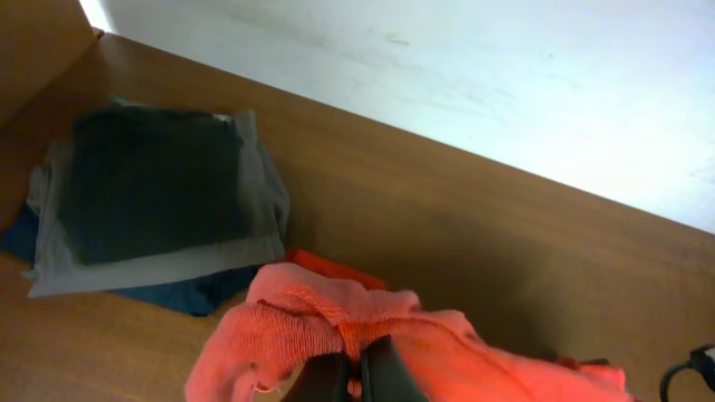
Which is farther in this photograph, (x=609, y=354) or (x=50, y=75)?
(x=50, y=75)

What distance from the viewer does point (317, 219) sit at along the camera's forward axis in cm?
55.9

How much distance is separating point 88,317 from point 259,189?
0.834ft

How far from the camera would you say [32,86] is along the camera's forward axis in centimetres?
55.8

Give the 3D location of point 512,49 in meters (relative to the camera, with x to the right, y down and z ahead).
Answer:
(0.217, -0.215, 0.508)

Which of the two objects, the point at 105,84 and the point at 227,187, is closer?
the point at 227,187

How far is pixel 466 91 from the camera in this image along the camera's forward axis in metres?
0.582

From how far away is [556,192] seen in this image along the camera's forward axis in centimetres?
68.1

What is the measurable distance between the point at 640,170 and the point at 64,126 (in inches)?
37.27

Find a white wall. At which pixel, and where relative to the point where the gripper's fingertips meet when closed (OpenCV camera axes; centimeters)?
(503, 78), offset (22.1, -22.1, 45.4)

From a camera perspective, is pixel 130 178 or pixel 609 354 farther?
pixel 609 354

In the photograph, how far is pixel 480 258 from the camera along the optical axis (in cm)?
57.9

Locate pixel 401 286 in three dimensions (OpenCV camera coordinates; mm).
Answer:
(63, 123, 529)

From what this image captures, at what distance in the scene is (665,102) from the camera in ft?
1.679

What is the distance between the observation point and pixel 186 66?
26.12 inches

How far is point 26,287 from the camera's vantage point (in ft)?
1.426

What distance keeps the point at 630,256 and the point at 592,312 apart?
154mm

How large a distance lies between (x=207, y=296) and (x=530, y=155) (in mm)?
581

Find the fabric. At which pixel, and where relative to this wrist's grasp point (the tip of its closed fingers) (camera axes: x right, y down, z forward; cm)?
(369, 328), offset (0.3, -0.5, -1.2)
